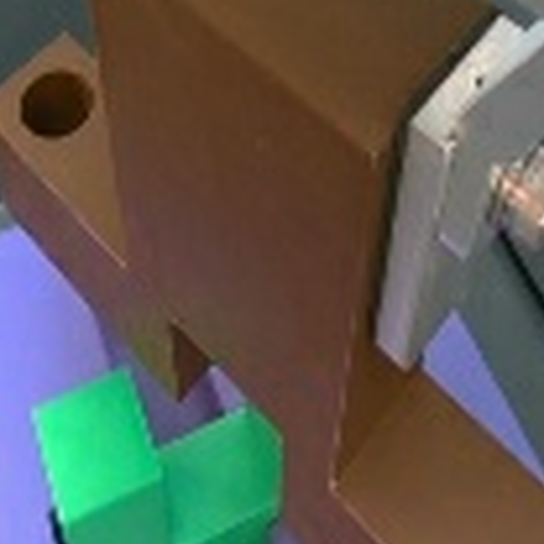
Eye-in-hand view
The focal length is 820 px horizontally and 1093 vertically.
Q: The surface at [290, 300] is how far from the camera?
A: 13.9 cm.
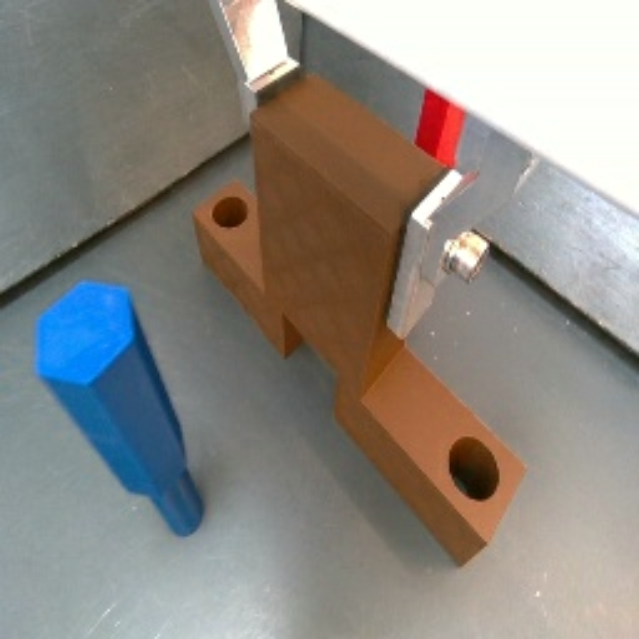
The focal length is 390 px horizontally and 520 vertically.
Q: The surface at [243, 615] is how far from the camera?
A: 15.1 cm.
